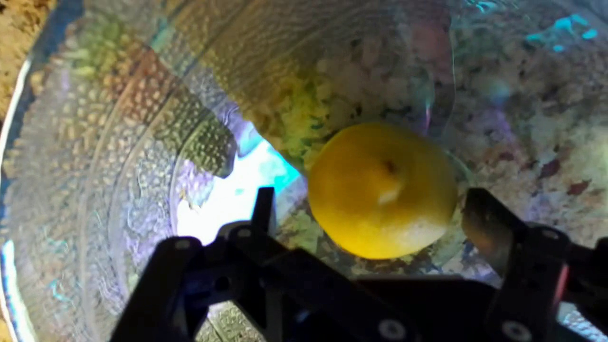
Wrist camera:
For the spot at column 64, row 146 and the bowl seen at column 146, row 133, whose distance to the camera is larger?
bowl seen at column 146, row 133
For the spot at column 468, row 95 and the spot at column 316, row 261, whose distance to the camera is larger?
spot at column 468, row 95
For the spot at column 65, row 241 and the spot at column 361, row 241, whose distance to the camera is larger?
spot at column 361, row 241
